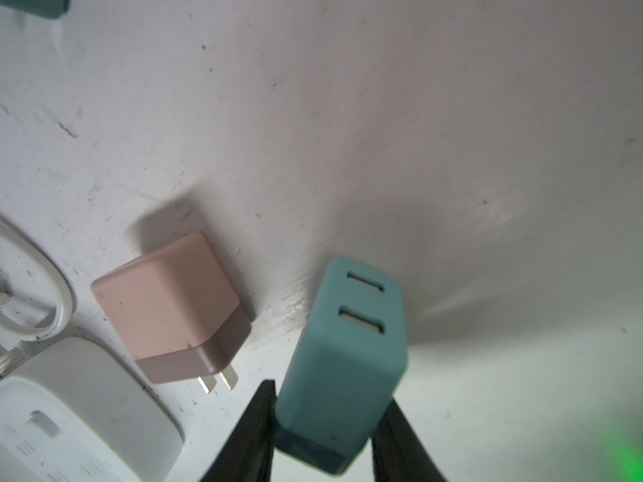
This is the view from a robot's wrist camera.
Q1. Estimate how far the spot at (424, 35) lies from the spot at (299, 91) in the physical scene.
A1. 1.4 inches

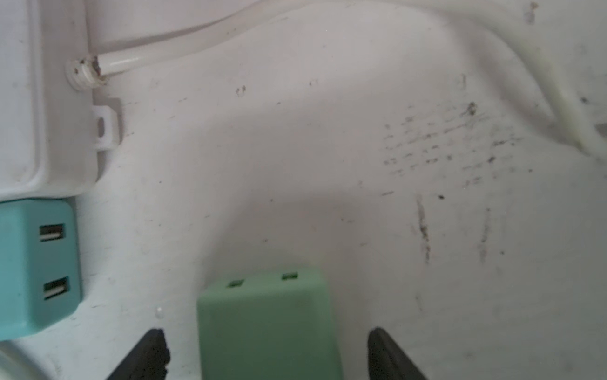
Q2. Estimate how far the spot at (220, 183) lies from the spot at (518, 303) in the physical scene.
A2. 4.3 inches

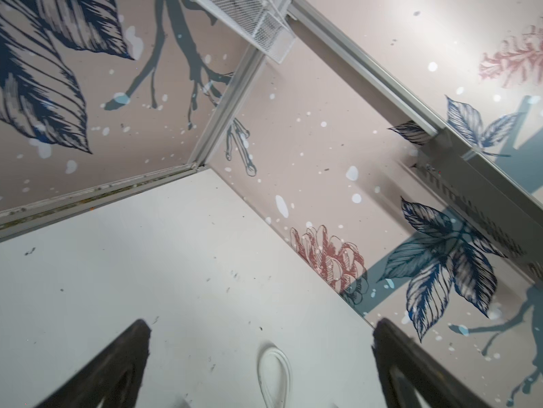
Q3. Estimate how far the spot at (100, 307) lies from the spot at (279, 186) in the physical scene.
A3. 18.4 inches

